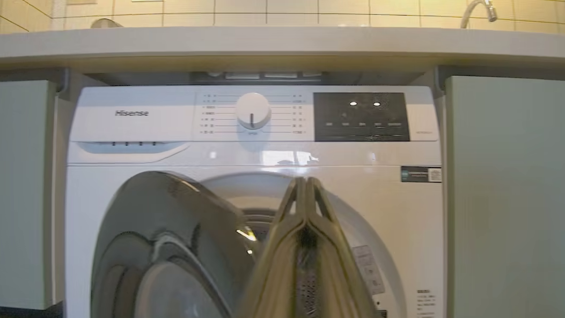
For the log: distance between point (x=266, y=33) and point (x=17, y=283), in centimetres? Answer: 53.3 centimetres
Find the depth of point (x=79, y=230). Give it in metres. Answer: 0.407 metres
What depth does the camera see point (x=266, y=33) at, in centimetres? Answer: 38.0 centimetres
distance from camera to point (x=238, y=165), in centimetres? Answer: 39.0 centimetres
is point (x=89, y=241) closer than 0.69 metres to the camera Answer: yep
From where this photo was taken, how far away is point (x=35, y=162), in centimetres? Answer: 40.8 centimetres
